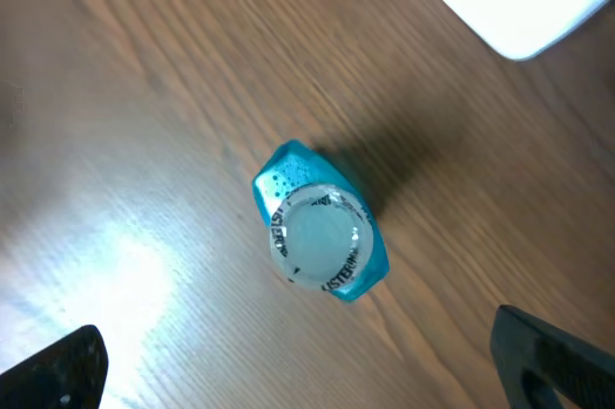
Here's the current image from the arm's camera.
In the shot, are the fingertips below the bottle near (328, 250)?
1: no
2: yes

2

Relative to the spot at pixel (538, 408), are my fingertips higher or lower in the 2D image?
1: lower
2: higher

2

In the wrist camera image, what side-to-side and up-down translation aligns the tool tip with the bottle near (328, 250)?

Right 1.2 centimetres, up 1.5 centimetres

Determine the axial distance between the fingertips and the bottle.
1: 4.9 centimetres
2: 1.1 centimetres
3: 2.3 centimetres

3

